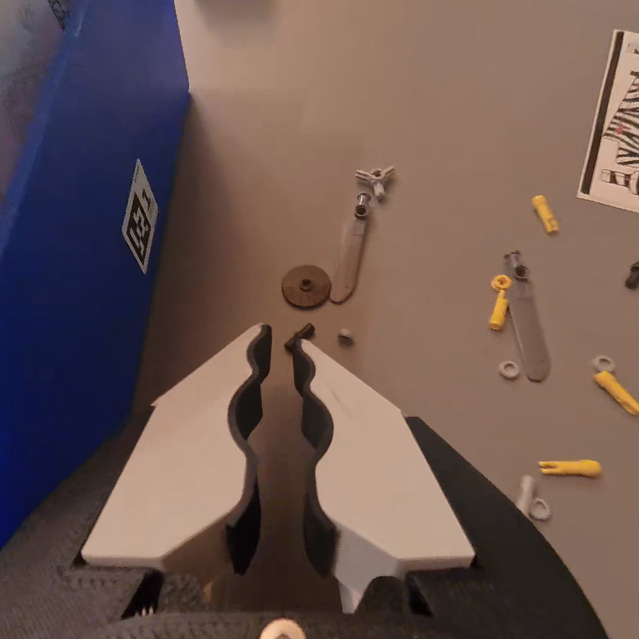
[request] Which of the spot at pixel (240,50) and the spot at pixel (399,158) is at the front, depth-wise?
[reply] the spot at pixel (399,158)
[request] How far back from the lens is the spot at pixel (376,39)?
[reply] roughly 11.5 inches
[request] depth check: the spot at pixel (355,64) vs the spot at pixel (346,579), which is farther
[reply] the spot at pixel (355,64)
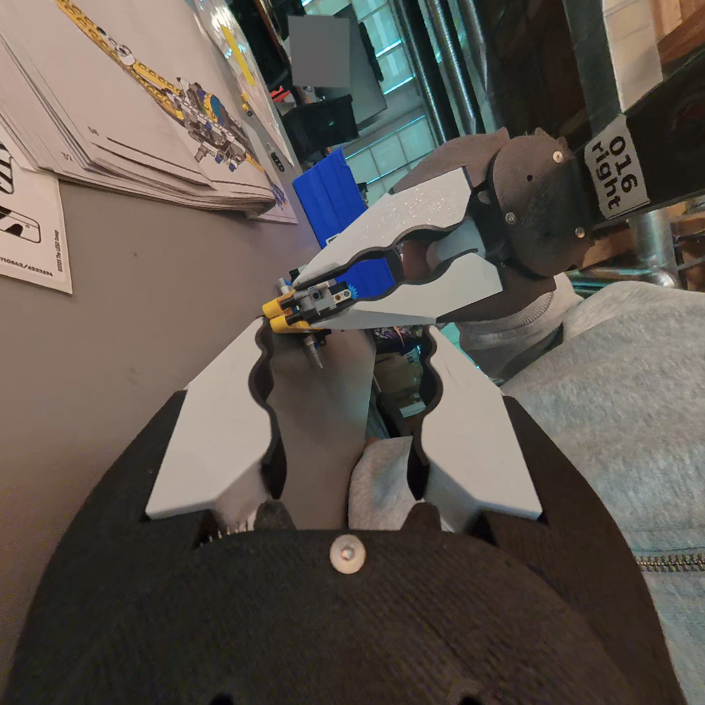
[request] Which of the spot at pixel (255,702) and the spot at pixel (372,512) is at the front, depth-wise?
[reply] the spot at pixel (255,702)
[request] How far back from the lens is the spot at pixel (51,283)?
[reply] roughly 3.5 inches
[request] depth check: the spot at pixel (621,273) vs the spot at pixel (648,384), which is farther
[reply] the spot at pixel (621,273)
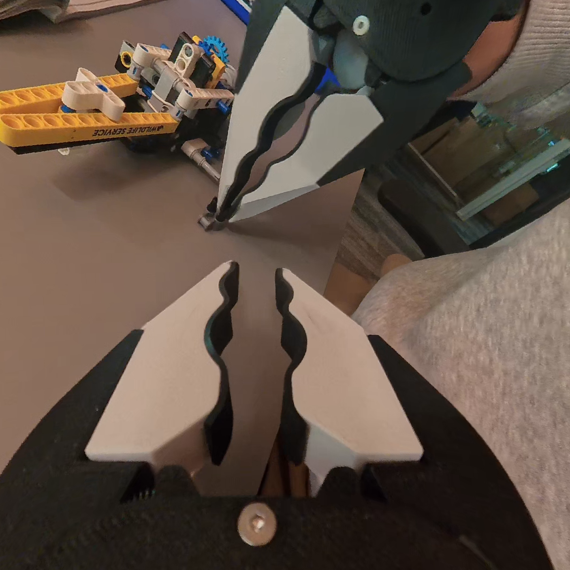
[request] Which of the spot at pixel (217,252) and the spot at pixel (23,248) is at the front, depth-wise?
[reply] the spot at pixel (23,248)
[request] How far back from the lens is the spot at pixel (430,170)?
[reply] roughly 150.8 inches
[request] depth check: the spot at pixel (4,232) vs the spot at pixel (543,174), which is farther
[reply] the spot at pixel (543,174)
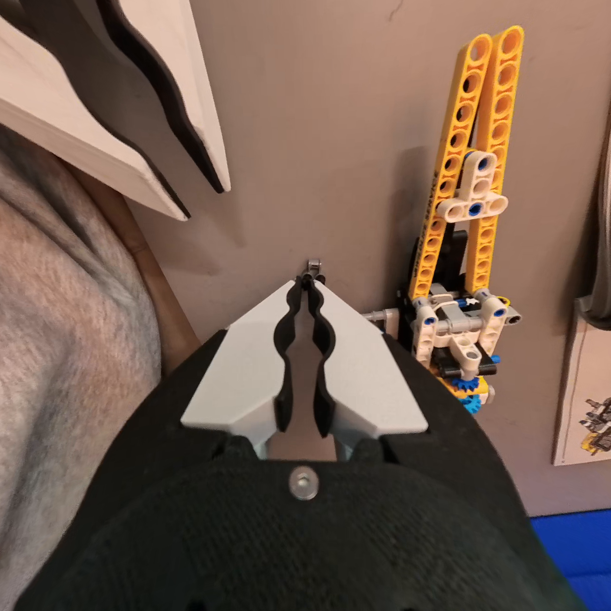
[request] Which of the spot at pixel (481,392) and the spot at pixel (202,289) is at the front, depth-wise?
[reply] the spot at pixel (481,392)
[request] How far back from the lens is the spot at pixel (218,102)?
[reply] roughly 4.9 inches
